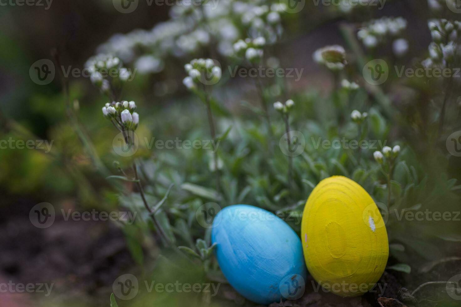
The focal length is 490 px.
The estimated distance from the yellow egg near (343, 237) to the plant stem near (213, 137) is 96 millimetres.
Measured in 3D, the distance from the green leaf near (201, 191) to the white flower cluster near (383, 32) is 153 millimetres.
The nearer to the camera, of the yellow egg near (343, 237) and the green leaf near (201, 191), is the yellow egg.
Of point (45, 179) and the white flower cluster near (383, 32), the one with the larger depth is point (45, 179).
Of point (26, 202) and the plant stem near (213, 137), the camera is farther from point (26, 202).
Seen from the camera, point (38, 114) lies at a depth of 430 millimetres.
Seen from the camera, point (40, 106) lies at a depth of 409 millimetres.
